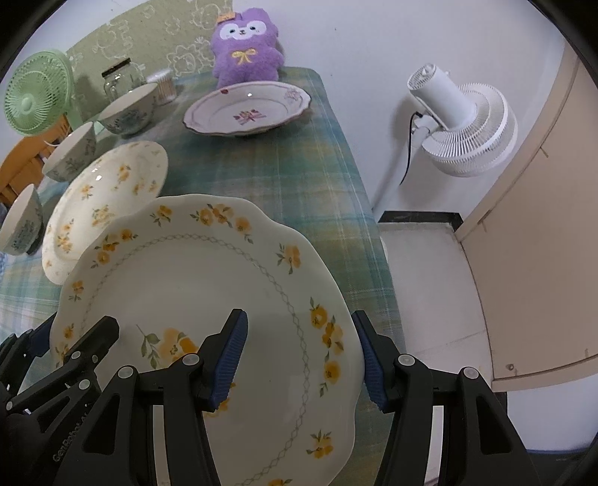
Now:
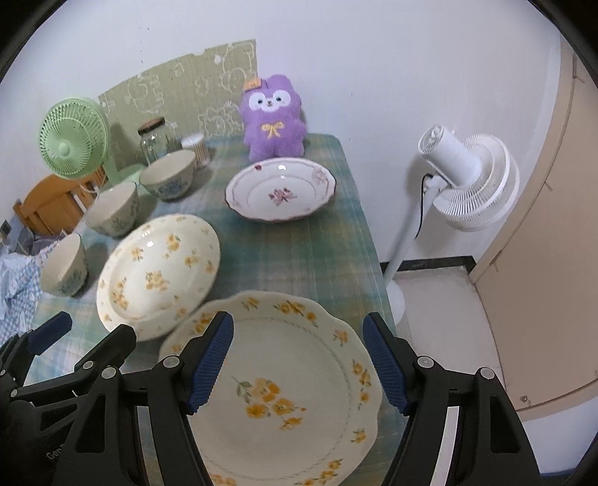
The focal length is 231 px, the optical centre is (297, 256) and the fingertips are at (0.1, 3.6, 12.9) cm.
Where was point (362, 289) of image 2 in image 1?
[342, 208]
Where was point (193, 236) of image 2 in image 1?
[143, 161]
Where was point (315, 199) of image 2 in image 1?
[286, 115]
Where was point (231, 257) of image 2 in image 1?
[183, 179]
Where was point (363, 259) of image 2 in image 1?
[343, 177]
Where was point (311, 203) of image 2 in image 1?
[280, 118]
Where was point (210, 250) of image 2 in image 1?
[156, 169]
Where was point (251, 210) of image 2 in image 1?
[210, 127]
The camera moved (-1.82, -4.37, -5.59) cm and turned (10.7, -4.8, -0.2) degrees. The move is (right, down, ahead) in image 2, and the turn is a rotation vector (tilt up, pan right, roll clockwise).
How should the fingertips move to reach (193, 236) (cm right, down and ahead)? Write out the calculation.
Match in image 1: (143, 161)
Lens distortion: too large to triangulate
Estimated depth ≈ 29.7 cm
Right of the camera ≈ -14.5 cm
Down from the camera ≈ -2.7 cm
From the fingertips = (right, down, depth) - fingertips = (-14.5, -2.7, 29.7) - (0.1, 3.6, 12.9) = (-14.6, -6.3, 16.8) cm
Between the fingers? no
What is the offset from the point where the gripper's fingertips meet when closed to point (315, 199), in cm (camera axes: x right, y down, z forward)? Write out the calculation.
Match in image 1: (286, 115)
Lens distortion: too large to triangulate
Estimated depth ≈ 35.4 cm
Right of the camera ≈ 2.8 cm
Down from the camera ≈ -9.0 cm
From the fingertips = (right, down, depth) - fingertips = (2.8, -9.0, 35.4) - (0.1, 3.6, 12.9) = (2.7, -12.6, 22.5) cm
Between the fingers? no
